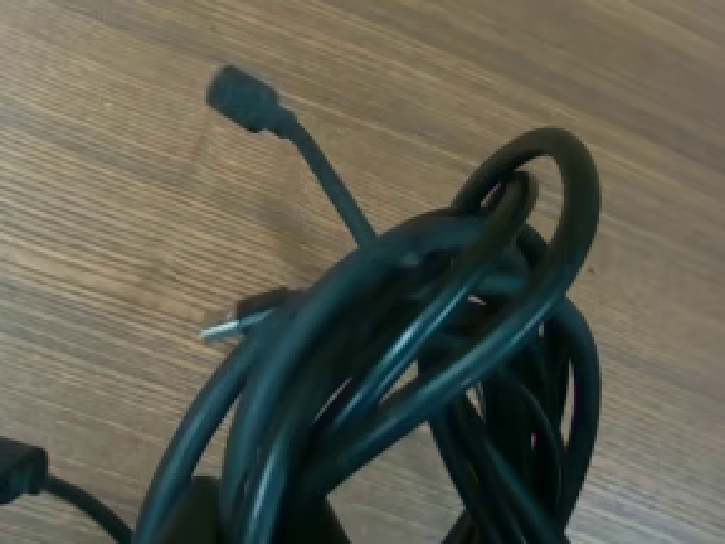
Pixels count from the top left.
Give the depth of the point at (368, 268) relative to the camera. I'd say 9.8 cm.
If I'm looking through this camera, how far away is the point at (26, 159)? Maybe 26.9 cm.
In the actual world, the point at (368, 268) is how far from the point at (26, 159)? Roughly 21.0 cm in a straight line.
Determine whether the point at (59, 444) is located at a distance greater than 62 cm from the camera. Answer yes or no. No.
